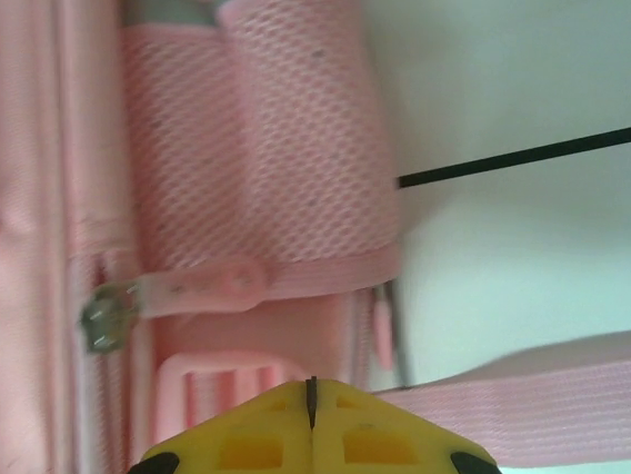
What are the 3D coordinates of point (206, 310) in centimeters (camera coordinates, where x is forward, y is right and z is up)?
(12.3, -3.1, -2.1)

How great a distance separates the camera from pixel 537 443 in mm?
135

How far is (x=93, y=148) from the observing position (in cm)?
11.9

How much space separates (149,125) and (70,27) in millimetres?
33

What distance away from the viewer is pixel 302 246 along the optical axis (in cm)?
12.9

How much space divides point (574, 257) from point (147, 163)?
0.127 m

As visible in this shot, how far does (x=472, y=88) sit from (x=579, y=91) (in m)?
0.029

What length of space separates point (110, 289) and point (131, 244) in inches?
0.56

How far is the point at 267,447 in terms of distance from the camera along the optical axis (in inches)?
2.71

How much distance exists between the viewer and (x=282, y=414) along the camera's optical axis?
75mm

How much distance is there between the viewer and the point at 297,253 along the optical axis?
0.129 m

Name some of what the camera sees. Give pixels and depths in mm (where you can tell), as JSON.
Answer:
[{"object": "loose pink strap", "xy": [548, 402], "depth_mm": 134}, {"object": "mesh side pocket", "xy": [270, 161]}, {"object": "pink plastic buckle", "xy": [216, 374], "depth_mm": 129}]

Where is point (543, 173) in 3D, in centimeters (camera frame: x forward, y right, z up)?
(13.0, 6.7, 1.9)

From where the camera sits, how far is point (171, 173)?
0.126 m

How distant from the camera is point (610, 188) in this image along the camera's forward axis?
12.5cm
